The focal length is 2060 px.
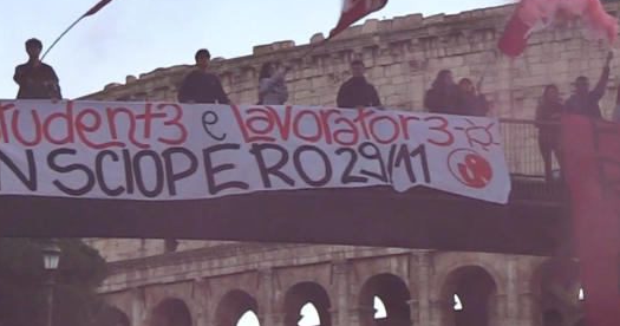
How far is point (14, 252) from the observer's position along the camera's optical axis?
193 ft

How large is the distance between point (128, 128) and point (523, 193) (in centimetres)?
515

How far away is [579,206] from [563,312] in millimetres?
46483

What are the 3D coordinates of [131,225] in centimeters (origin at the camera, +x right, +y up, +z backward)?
(-221, -77, -2550)

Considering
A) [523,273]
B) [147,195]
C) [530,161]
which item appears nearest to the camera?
[147,195]

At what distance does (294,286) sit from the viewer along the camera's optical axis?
75.2m

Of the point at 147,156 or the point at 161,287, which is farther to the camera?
the point at 161,287

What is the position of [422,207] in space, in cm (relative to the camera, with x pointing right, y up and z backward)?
(138, -54, -2539)

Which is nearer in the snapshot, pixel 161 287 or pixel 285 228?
pixel 285 228

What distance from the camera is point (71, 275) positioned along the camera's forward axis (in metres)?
66.9

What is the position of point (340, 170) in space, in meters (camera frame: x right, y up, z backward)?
(0.37, -0.09, -24.59)

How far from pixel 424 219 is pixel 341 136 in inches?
82.7

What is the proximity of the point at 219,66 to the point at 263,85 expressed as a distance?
160 feet

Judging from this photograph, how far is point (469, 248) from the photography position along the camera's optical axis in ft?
90.4

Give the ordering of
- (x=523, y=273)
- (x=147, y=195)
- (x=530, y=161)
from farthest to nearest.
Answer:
(x=523, y=273), (x=530, y=161), (x=147, y=195)

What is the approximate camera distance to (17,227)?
2539 centimetres

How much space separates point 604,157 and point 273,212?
430 centimetres

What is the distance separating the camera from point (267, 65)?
2634 centimetres

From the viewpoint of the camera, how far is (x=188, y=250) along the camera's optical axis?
7778 cm

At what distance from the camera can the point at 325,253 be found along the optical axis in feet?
242

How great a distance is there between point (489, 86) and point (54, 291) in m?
16.9

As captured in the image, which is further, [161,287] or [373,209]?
[161,287]

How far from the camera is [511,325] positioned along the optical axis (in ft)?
231
